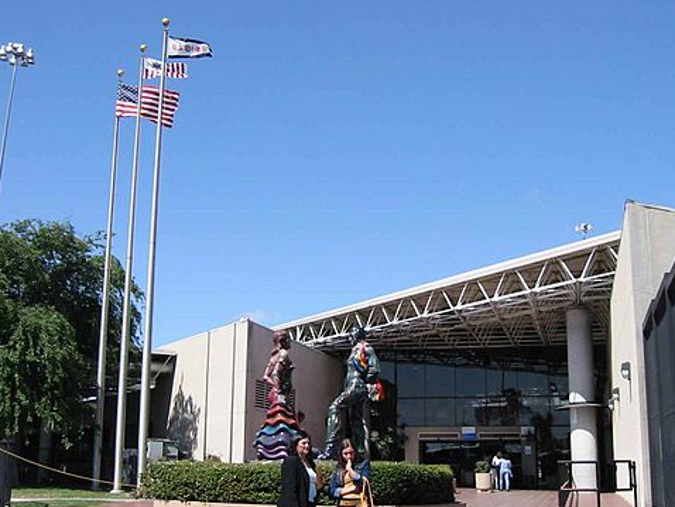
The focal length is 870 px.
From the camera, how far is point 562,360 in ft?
141

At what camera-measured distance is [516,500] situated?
1077 inches

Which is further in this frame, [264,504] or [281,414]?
[281,414]

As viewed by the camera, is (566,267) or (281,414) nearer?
(281,414)

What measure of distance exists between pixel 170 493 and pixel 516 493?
1971 cm

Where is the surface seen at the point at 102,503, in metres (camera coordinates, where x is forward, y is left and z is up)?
(23.98, 6.43, -6.84)

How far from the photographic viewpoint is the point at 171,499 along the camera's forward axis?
16.2 metres

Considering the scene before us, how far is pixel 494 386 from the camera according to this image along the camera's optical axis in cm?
4238

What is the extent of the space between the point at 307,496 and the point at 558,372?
35.6 m

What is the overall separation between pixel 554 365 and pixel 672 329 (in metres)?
32.2

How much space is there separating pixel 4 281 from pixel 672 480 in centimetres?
2568

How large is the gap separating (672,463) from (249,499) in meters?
7.02

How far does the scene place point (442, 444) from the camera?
42.8 m

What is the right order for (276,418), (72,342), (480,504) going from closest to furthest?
(276,418) → (480,504) → (72,342)

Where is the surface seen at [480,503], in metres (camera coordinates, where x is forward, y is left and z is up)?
(25.83, -4.24, -7.40)

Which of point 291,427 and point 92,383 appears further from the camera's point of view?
point 92,383

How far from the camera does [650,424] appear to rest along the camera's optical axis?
657 inches

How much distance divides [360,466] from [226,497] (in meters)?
3.41

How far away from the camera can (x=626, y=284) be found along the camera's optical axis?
68.3ft

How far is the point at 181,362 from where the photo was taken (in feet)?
117

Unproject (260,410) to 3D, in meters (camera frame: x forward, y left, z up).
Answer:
(32.70, 2.88, -5.87)

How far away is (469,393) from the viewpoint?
42.7 meters

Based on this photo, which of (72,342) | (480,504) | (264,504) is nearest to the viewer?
(264,504)
